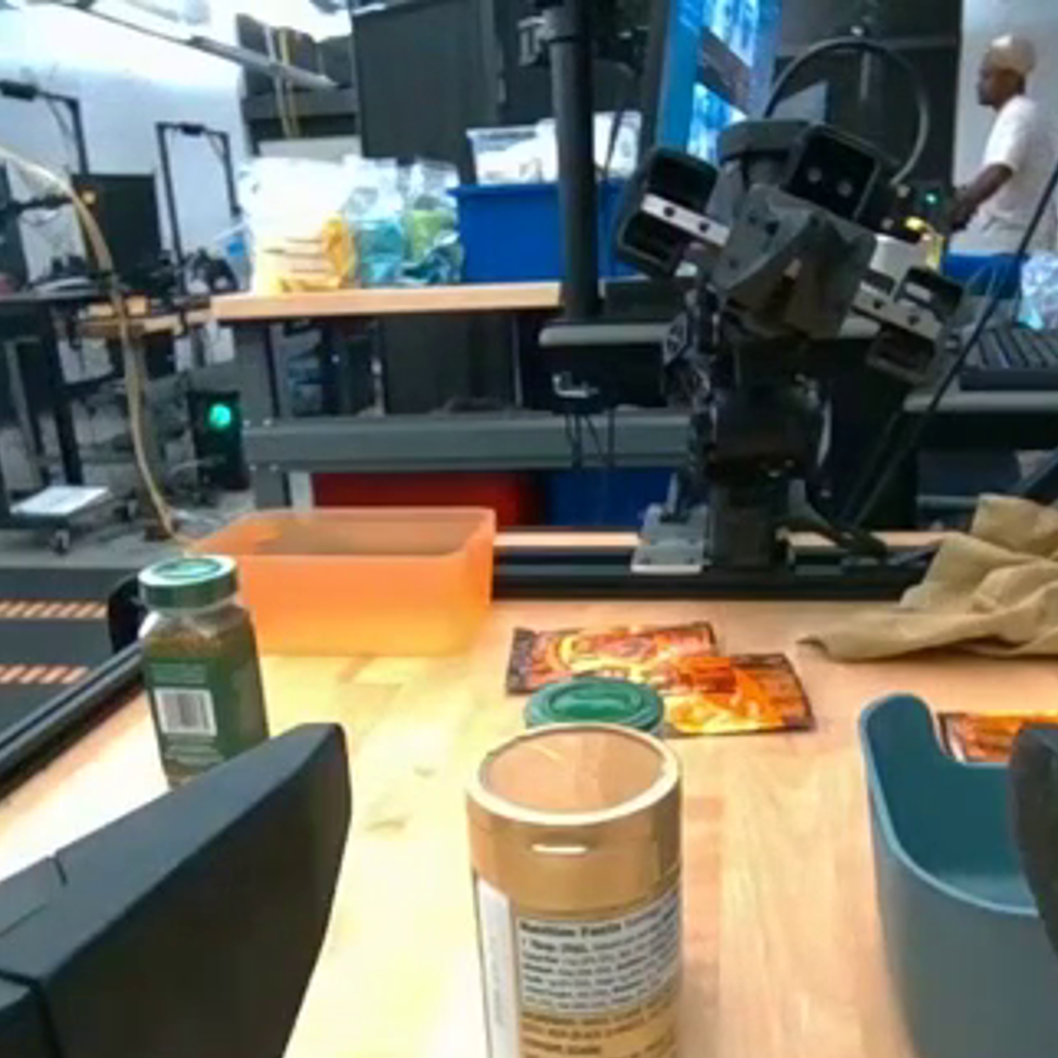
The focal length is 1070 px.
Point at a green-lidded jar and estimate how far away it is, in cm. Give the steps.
Location: (202, 678)
Endpoints: (147, 675), (258, 660)
Apparent span = √((258 - 147)² + (675 - 660)²) = 112 px
Physical span ≈ 5.1 cm
Depth = focal length × physical span / apparent span = 1070 × 5.1 / 112 = 48.7 cm
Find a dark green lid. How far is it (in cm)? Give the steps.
Location: (188, 579)
Endpoints: (139, 583), (234, 583)
Apparent span = 234 - 139 = 95 px
Physical span ≈ 4.2 cm
Depth = focal length × physical span / apparent span = 1070 × 4.2 / 95 = 47.3 cm
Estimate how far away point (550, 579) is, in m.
0.775
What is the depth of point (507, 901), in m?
0.274
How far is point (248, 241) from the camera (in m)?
2.408
